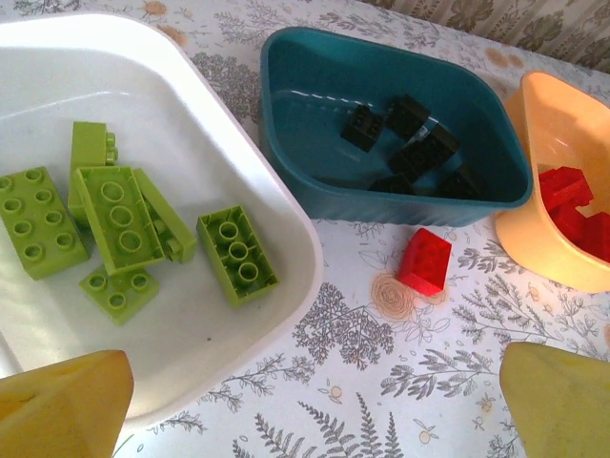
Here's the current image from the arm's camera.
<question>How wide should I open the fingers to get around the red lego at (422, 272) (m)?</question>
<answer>~0.036 m.</answer>
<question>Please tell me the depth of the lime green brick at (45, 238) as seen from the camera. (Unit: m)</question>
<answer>~0.214 m.</answer>
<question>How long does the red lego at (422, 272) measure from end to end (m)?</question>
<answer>~0.050 m.</answer>
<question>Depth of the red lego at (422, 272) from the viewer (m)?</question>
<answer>~0.296 m.</answer>
